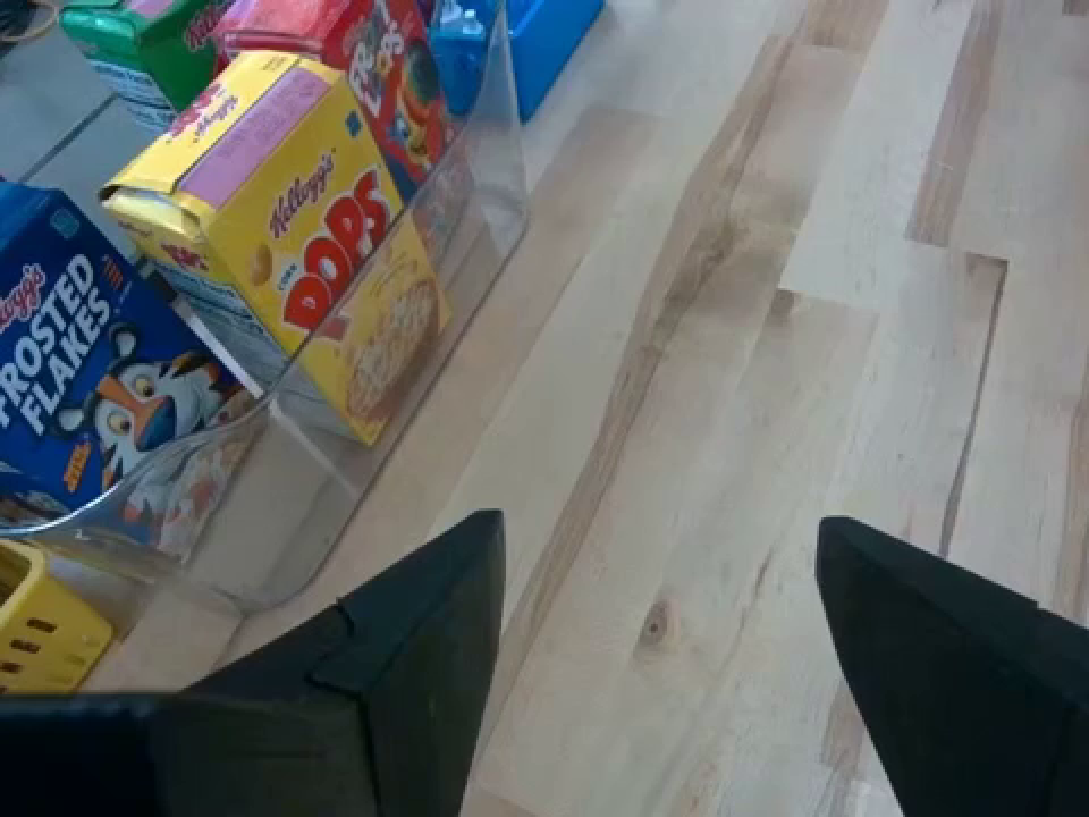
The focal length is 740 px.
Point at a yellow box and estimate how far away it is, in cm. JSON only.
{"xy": [255, 203], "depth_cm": 20.7}
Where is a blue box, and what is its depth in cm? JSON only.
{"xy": [41, 373], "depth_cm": 21.3}
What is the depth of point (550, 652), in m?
0.249
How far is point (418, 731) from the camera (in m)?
0.071
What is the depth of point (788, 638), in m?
0.241
